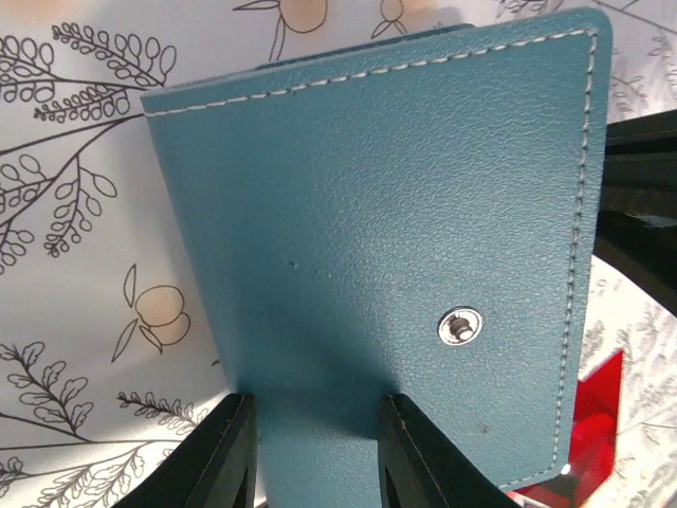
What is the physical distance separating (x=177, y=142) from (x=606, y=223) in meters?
0.11

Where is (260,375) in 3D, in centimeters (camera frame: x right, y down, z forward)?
(-1.5, 2.3, 8.7)

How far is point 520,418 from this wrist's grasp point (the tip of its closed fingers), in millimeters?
46

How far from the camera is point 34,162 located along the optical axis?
0.231 feet

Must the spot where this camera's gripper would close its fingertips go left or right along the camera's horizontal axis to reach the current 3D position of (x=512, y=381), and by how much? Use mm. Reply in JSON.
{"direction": "right", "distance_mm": 41}

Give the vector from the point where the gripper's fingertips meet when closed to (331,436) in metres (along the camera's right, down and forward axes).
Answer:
(0.002, 0.004, 0.000)

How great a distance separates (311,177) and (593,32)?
0.164 feet

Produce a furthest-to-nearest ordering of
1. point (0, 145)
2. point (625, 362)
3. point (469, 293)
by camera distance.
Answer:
point (625, 362) > point (469, 293) > point (0, 145)

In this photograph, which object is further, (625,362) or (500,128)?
(625,362)

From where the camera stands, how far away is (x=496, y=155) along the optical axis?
78mm

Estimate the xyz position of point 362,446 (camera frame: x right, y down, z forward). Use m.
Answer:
(0.005, 0.041, 0.098)

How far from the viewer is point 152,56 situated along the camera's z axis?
76mm

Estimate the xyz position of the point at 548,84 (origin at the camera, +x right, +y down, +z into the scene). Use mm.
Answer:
(34, -27, 75)

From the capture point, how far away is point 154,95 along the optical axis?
0.215 feet

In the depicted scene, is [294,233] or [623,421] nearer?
[294,233]

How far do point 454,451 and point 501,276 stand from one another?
35mm

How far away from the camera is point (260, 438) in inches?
3.68

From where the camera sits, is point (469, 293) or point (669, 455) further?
point (669, 455)

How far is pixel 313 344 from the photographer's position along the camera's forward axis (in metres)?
0.09

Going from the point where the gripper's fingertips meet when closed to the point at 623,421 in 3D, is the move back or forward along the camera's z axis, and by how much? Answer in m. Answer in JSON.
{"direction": "forward", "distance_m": 0.147}

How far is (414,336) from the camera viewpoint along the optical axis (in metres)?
0.09

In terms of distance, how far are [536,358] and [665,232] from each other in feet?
0.22

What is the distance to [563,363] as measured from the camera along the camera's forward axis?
0.334 feet

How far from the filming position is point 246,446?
0.09 m

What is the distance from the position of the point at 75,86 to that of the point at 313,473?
8.8 centimetres

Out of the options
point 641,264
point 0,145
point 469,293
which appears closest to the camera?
point 0,145
